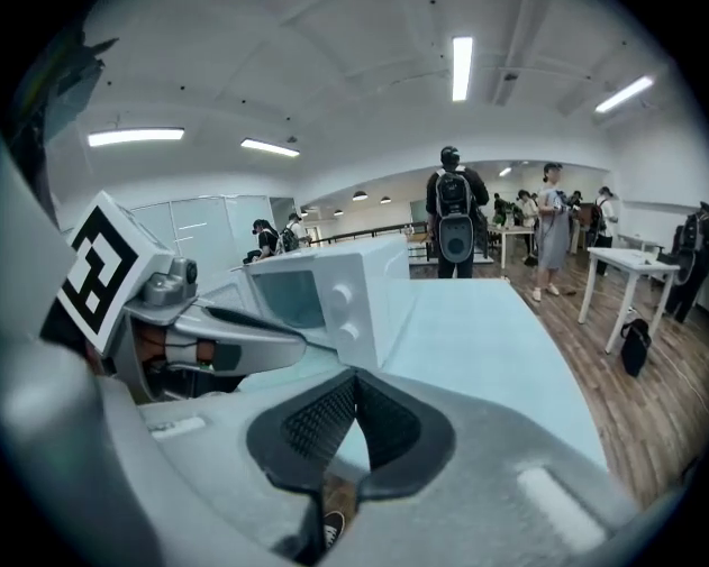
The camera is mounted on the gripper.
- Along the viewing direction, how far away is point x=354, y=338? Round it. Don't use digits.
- twenty-eight centimetres
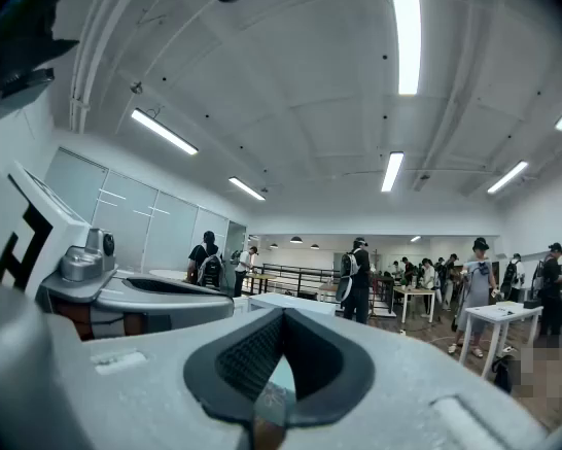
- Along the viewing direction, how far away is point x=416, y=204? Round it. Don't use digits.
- three hundred forty-three centimetres
